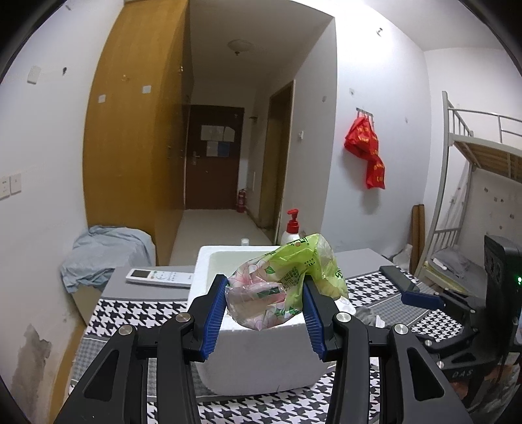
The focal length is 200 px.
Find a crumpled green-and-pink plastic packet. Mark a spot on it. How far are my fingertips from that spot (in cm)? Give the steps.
Where the fingertips would meet: at (262, 279), depth ≈ 13.1 cm
Crumpled green-and-pink plastic packet: at (287, 287), depth ≈ 10.8 cm
Forward = object depth − fingertip depth = 10.8 − 13.1 = -2.3 cm
Right of the fingertips ≈ 1.4 cm
Down from the fingertips ≈ -0.1 cm
Straight-line distance = √(forward² + right² + down²) = √((-2.3)² + 1.4² + (-0.1)²) = 2.7 cm
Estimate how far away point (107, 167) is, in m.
1.040
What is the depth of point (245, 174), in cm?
389.3
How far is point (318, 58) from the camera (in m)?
1.334
